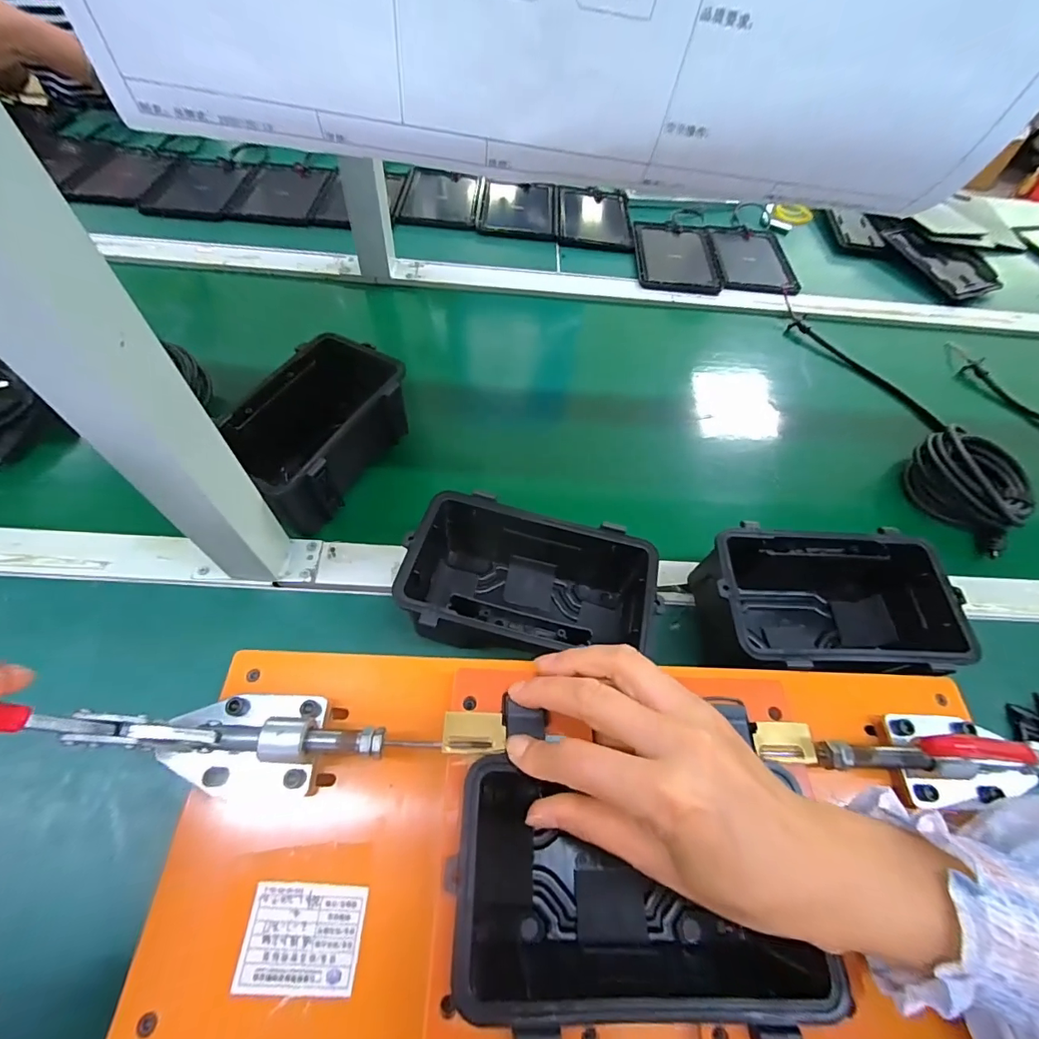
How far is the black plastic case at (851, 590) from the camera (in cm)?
37.7
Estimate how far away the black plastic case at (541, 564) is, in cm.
36.3
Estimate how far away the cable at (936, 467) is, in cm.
53.8
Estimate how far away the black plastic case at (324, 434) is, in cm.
42.7
